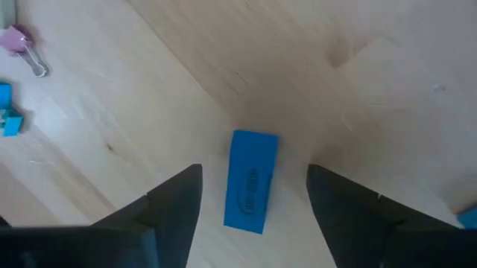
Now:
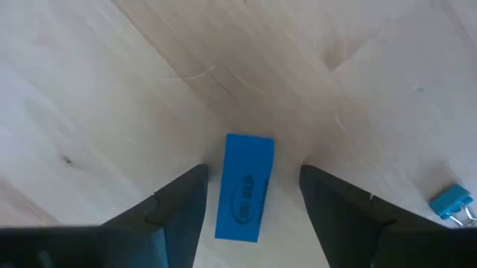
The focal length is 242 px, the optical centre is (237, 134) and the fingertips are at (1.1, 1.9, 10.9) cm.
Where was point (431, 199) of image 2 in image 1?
[459, 212]
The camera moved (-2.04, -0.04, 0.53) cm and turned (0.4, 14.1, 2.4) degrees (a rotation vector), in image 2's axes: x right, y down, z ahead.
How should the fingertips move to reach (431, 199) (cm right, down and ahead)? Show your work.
Match in image 1: (459, 212)
Lens distortion: small
With the camera's turn undone = (459, 212) rotated by (-0.4, -14.1, -2.4) degrees = (371, 194)
Shift in x = 371 - 431 = -60 px
Pixels from centre = 371 - 237 = 134 px
Depth = (focal length * move right - pixels from centre * move ahead) / shift = (242 * (-2.04) - 134 * 0.53) / (-60) = (-493.68 - 71.02) / (-60) = -564.7 / (-60) = 9.4 cm
Right of the camera = (x - centre x) * depth / focal length = (431 - 237) * 9.4 / 242 = 7.5 cm
Down from the camera = (y - centre y) * depth / focal length = (199 - 134) * 9.4 / 242 = 2.5 cm
Offset = (right, down, depth) - fingertips = (7.5, 2.5, 9.4) - (1.1, 1.9, 10.9) = (6.4, 0.6, -1.5) cm
Would the fingertips close on that exact spot? no
